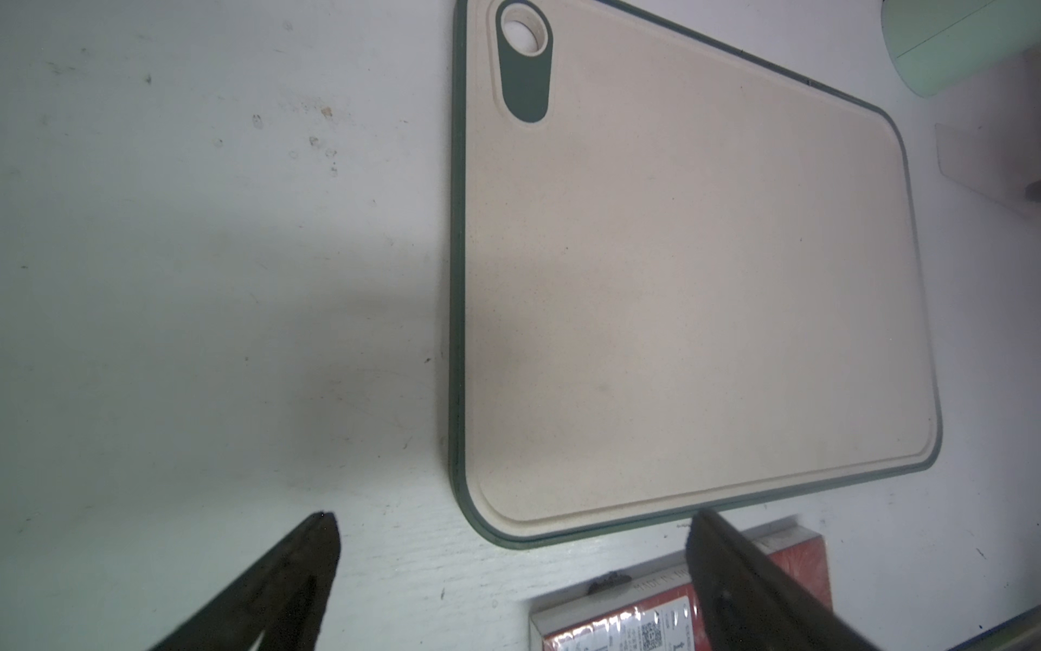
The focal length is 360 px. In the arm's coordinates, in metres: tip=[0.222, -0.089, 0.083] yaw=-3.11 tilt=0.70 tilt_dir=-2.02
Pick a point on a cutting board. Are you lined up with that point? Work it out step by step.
Cutting board: at (692, 358)
Where the gripper would land if it went straight down: (456, 463)
Gap right in the image ≈ 0.139 m
Gap up in the image ≈ 0.046 m
Image right, in the arm's axes = (cos(yaw), sin(yaw)) = (cos(-3.11), sin(-3.11)) = (-1.000, -0.032)
Image up, in the arm's axes = (-sin(yaw), cos(yaw)) = (0.032, -1.000)
Move = gap right × image right + gap up × image up = 0.139 × (-1.000, -0.032) + 0.046 × (0.032, -1.000) = (-0.138, -0.050) m
Goal = tip + move = (0.222, -0.089) + (-0.138, -0.050) = (0.084, -0.139) m
Length of the move = √((-0.138)² + (-0.050)²) = 0.147 m
Lined up (within 0.02 m)? 0.147 ≥ 0.02, so no
